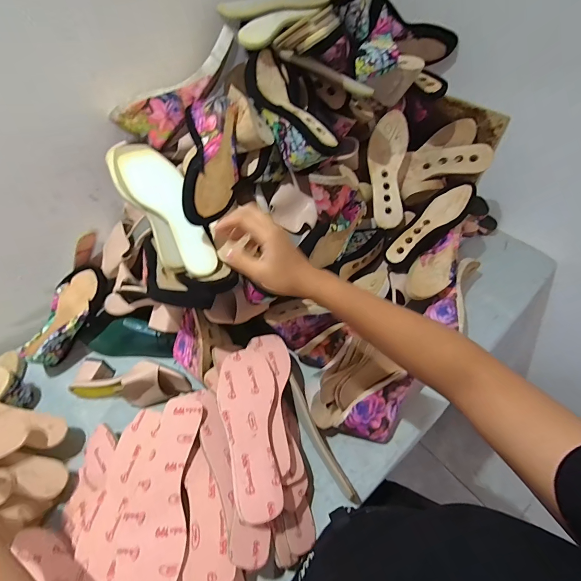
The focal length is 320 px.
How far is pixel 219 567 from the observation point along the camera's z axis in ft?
1.360

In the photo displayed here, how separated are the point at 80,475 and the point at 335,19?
926 mm

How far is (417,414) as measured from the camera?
635 mm

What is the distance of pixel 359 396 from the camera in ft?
1.806

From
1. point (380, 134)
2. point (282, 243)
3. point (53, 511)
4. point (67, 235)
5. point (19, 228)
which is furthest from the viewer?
point (380, 134)

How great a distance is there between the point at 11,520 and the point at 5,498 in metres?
0.034

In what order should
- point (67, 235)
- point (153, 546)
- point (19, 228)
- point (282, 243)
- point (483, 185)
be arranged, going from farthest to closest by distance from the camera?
point (483, 185), point (67, 235), point (19, 228), point (153, 546), point (282, 243)

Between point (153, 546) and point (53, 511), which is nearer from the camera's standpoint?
point (153, 546)

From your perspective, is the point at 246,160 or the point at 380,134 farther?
the point at 380,134

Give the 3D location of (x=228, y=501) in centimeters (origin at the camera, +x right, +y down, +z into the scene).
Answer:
(-8.5, 28.7, 44.0)

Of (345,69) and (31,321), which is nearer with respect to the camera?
(345,69)

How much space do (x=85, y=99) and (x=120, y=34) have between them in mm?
154

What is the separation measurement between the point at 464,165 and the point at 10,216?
0.900 meters

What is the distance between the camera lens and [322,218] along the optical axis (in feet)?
1.888

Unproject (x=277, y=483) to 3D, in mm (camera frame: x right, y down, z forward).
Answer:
(-18, 264, 442)

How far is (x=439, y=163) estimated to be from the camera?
2.375 ft

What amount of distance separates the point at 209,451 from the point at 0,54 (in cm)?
78.4

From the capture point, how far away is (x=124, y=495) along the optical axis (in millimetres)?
451

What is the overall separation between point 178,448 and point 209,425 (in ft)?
0.168

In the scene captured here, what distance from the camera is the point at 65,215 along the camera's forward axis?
0.646m

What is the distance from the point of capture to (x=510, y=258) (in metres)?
0.815

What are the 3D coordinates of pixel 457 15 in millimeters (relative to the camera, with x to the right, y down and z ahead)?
(355, -583, 685)

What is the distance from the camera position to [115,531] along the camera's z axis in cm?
43.0
